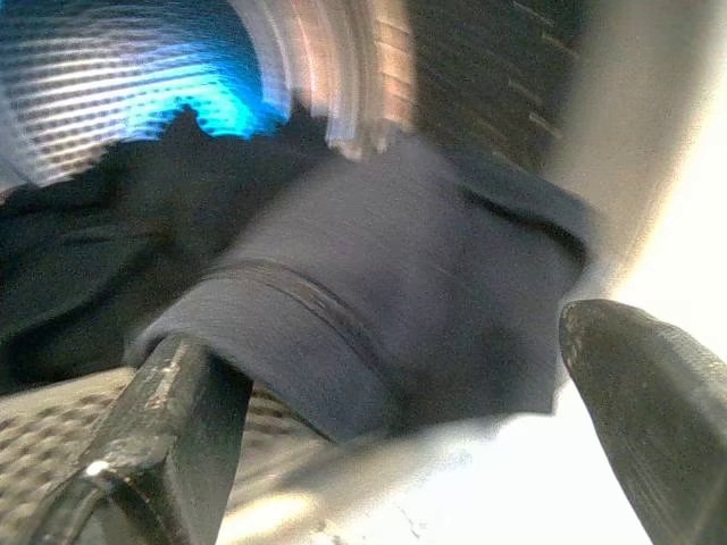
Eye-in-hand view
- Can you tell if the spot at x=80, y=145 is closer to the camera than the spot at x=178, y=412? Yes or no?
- no
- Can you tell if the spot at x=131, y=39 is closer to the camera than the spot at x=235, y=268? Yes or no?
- no
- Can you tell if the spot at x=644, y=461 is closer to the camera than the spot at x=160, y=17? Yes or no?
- yes
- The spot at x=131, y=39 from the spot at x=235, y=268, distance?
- 0.57 meters
